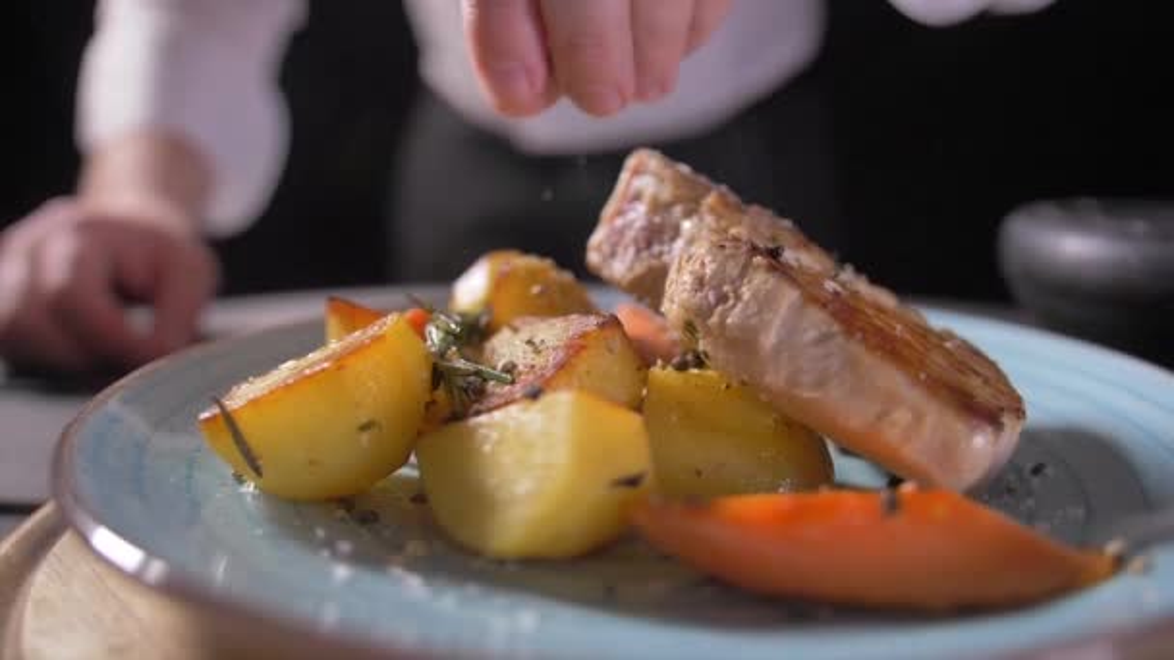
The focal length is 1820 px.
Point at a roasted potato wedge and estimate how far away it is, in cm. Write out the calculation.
Location: (537, 475)
Endpoints: (425, 491), (649, 458)
Apparent span = √((649 − 425)² + (491 − 458)²) = 226 px
Actual span ≈ 4.3 cm
Distance from the camera = focal length × actual span / apparent span = 1820 × 4.3 / 226 = 34.6 cm
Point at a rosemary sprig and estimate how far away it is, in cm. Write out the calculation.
Location: (238, 439)
Endpoints: (215, 396), (261, 477)
Apparent span = √((261 − 215)² + (477 − 396)²) = 93 px
Actual span ≈ 1.9 cm
Distance from the camera = focal length × actual span / apparent span = 1820 × 1.9 / 93 = 37.2 cm
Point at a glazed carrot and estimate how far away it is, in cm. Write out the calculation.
Location: (869, 547)
Endpoints: (638, 527), (1113, 570)
Apparent span = √((1113 − 638)² + (570 − 527)²) = 477 px
Actual span ≈ 8.4 cm
Distance from the camera = focal length × actual span / apparent span = 1820 × 8.4 / 477 = 32.1 cm
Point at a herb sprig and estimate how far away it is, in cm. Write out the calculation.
Location: (454, 356)
Endpoints: (416, 296), (474, 400)
Apparent span = √((474 − 416)² + (400 − 296)²) = 119 px
Actual span ≈ 2.6 cm
Distance from the camera = focal length × actual span / apparent span = 1820 × 2.6 / 119 = 39.8 cm
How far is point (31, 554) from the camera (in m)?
0.398
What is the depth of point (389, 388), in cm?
37.9
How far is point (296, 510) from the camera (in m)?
0.374
